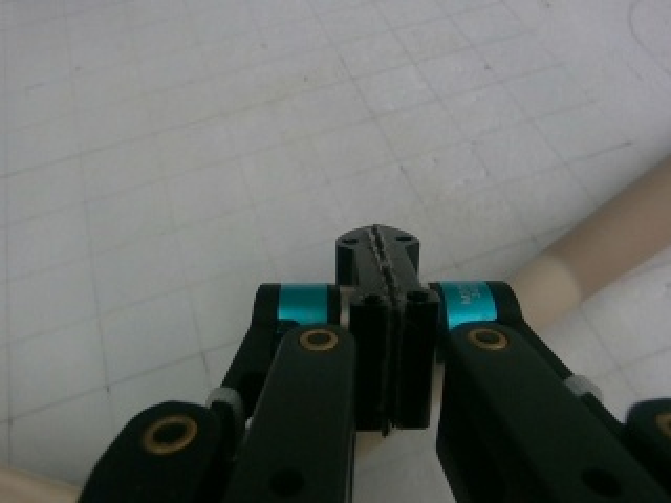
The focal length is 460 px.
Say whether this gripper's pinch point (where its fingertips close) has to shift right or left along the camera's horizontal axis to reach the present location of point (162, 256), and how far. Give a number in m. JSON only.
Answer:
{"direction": "left", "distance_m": 0.056}

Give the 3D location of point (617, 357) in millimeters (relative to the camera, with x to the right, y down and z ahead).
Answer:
(68, 26, 112)

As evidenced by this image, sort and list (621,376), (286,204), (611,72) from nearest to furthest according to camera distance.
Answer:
(621,376), (286,204), (611,72)

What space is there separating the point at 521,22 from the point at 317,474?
0.605ft

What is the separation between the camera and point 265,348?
7.3 centimetres

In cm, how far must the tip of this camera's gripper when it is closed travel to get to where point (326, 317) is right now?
3.7

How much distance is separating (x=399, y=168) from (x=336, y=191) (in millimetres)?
21

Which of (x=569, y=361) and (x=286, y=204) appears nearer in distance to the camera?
(x=569, y=361)

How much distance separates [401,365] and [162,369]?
6.7 centimetres

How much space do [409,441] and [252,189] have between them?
8.3 cm

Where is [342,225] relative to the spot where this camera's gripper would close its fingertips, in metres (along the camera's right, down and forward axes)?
(-0.005, -0.014, 0.019)

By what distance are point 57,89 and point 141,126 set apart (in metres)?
0.041

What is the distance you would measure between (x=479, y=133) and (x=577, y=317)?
0.212 ft

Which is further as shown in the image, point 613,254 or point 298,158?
point 298,158

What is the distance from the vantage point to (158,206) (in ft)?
0.448

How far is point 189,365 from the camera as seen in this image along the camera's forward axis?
0.372 ft

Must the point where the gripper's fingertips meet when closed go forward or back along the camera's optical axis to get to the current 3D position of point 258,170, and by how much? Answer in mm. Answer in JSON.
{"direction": "forward", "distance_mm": 30}

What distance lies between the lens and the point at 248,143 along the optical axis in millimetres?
148

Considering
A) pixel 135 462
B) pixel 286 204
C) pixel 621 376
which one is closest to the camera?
pixel 135 462

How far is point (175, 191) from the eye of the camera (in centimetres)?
13.9

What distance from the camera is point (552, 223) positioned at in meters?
0.130

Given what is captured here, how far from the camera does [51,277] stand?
12.6 centimetres

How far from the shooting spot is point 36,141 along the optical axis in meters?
0.151

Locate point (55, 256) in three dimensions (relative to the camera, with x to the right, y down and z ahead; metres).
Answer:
(-0.081, 0.001, 0.129)

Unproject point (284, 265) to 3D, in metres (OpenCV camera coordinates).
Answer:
(-0.014, 0.004, 0.126)

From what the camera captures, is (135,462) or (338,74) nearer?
(135,462)

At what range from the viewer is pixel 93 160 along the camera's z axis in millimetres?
146
